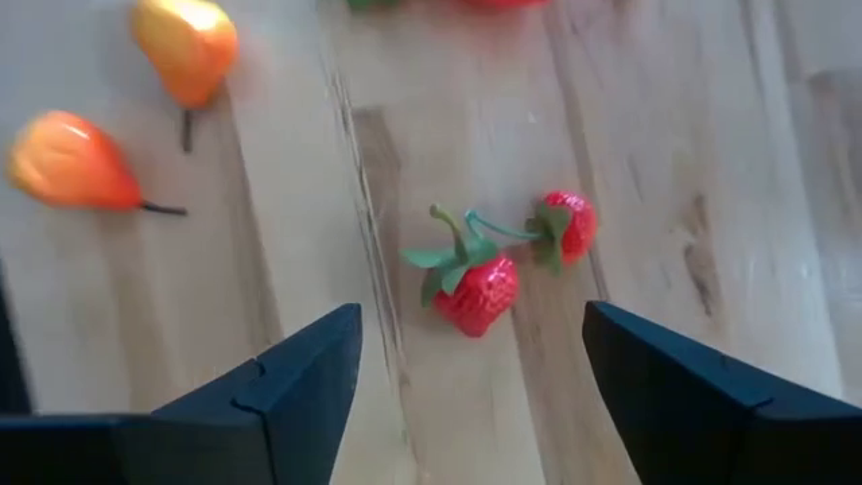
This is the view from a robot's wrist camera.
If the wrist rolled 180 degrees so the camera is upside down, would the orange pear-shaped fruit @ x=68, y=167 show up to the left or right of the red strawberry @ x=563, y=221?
Right.
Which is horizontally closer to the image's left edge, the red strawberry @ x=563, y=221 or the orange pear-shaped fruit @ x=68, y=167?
The orange pear-shaped fruit.
